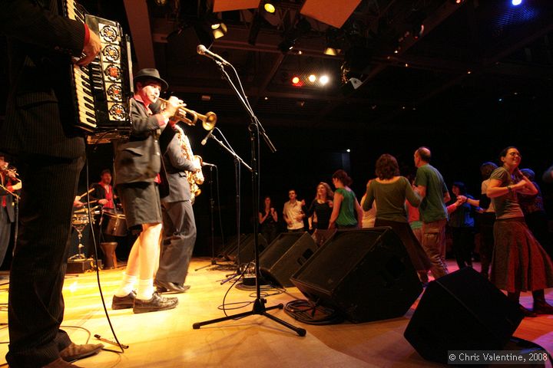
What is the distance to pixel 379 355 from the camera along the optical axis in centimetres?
168

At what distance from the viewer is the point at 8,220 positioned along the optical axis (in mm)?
5211

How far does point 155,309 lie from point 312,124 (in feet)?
29.6

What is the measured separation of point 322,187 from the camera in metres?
6.13

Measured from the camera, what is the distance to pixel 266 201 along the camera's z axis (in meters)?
9.70

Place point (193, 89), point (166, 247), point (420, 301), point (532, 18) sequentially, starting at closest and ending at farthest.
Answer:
point (420, 301), point (166, 247), point (532, 18), point (193, 89)

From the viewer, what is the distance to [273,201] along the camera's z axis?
37.2 ft

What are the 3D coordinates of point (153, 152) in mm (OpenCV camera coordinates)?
(-968, -246, 2572)

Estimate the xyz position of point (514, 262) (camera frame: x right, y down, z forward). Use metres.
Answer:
(1.88, 0.62, 2.57)

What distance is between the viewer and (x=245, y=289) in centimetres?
365

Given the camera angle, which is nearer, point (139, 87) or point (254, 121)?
point (254, 121)

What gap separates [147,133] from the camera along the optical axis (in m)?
2.51

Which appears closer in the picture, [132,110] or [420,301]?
[420,301]

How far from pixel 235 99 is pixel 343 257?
7.16m

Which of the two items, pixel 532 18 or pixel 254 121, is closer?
pixel 254 121

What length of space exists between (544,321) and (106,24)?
136 inches

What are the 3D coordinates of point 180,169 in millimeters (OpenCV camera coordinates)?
(-1005, -149, 3420)

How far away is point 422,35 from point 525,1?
1992 mm

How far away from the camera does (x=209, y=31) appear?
5.21 m

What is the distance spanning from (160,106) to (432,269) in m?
3.21

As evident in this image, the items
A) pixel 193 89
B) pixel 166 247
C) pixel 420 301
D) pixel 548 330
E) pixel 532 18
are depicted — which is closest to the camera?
pixel 420 301

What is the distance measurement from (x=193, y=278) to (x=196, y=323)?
2736 mm

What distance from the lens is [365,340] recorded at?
1.89 metres
